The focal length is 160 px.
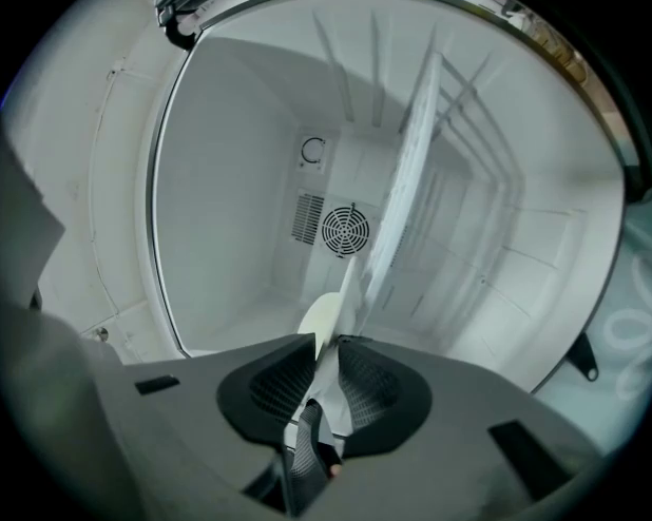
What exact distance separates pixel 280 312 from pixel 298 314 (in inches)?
1.30

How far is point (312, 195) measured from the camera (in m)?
0.253

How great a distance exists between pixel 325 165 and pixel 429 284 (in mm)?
268

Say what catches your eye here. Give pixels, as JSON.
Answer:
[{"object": "plate", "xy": [323, 314]}]

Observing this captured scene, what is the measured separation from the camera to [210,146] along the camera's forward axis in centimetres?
11.4

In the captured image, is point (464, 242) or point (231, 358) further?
point (464, 242)

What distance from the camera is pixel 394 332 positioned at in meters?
0.284

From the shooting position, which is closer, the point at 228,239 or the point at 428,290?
the point at 228,239

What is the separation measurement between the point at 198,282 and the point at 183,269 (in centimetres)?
3.0

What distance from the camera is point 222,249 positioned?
18.2 cm

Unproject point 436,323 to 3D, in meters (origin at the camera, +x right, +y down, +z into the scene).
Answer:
(0.212, 0.122, 0.261)

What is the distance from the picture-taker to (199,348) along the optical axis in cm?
16.6

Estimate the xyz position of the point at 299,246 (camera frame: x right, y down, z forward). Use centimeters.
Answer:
(-4.9, -2.6, 28.5)

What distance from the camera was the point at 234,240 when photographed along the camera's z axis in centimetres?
20.0

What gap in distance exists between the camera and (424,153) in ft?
0.229

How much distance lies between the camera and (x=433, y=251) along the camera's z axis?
0.765 ft

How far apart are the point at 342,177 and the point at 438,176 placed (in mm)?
152

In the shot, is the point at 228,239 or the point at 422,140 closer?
the point at 422,140
